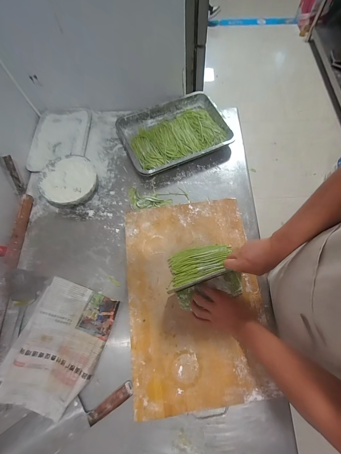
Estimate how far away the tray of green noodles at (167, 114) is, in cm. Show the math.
Edges: (125, 150), (221, 113)
True size ≈ 38.4 cm
Apparent size = √((221 - 125)² + (150 - 113)²) = 103 px
Focal length ≈ 220 px
Depth = focal length · true size / apparent size = 220 · 38.4 / 103 = 82.0 cm
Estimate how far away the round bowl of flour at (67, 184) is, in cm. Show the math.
Edges: (38, 181), (97, 181)
True size ≈ 19.7 cm
Apparent size = 97 - 38 = 59 px
Depth = focal length · true size / apparent size = 220 · 19.7 / 59 = 73.5 cm
